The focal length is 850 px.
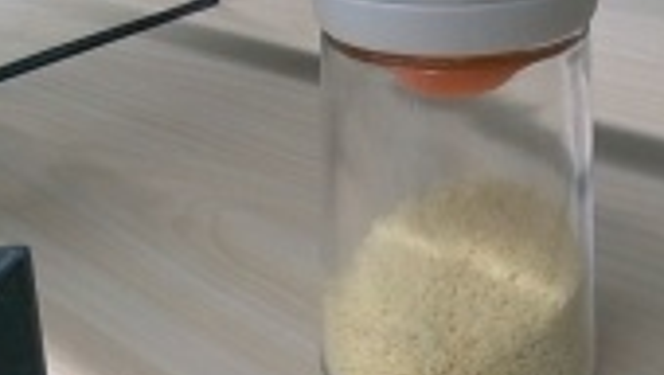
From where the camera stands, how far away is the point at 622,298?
240mm

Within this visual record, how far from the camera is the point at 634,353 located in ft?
0.725

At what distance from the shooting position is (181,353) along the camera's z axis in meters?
0.233

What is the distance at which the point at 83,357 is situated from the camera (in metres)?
0.234

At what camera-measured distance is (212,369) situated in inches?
8.88

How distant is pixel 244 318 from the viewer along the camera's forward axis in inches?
9.64

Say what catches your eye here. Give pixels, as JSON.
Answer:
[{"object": "yellow jar", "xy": [455, 130]}]
